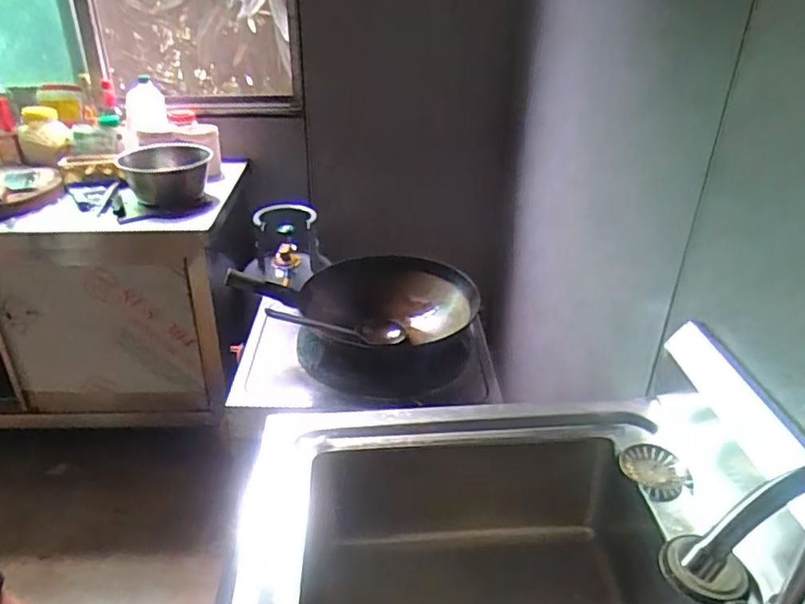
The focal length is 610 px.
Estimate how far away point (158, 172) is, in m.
1.42
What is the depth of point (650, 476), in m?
0.75
